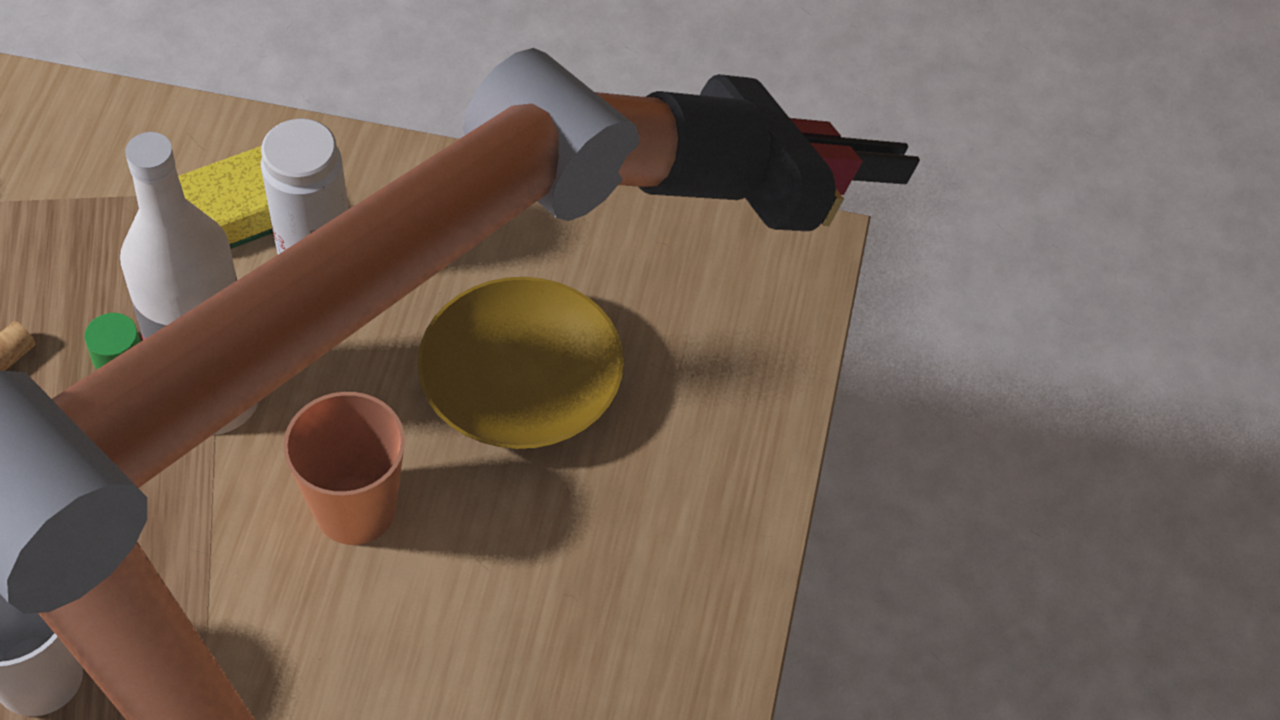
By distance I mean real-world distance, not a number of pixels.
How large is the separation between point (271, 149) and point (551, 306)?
0.251 metres

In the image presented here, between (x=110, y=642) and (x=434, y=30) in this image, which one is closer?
(x=110, y=642)

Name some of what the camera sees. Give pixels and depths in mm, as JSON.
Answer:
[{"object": "cylinder", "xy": [110, 337], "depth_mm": 1649}, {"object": "jar", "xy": [302, 179], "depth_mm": 1610}]

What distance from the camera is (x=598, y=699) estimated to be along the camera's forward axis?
1528 mm

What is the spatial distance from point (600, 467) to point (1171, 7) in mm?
1781

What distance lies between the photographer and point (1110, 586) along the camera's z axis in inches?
101.67

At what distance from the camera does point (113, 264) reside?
5.654 ft

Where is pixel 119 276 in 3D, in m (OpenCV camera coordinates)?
(-0.419, -0.067, 1.717)

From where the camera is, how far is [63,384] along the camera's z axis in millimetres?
1659

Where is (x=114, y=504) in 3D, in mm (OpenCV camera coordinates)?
(-210, 58, 853)

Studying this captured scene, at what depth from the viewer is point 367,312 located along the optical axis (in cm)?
102.7

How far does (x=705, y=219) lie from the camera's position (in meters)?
1.767

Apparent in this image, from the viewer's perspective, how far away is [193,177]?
68.04 inches

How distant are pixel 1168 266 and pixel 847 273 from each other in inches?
48.54

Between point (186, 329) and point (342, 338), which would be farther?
point (342, 338)

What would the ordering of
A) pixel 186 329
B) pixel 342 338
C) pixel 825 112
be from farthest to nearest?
pixel 825 112, pixel 342 338, pixel 186 329

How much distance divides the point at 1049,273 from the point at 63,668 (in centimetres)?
169.5

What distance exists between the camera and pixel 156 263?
146.8 cm
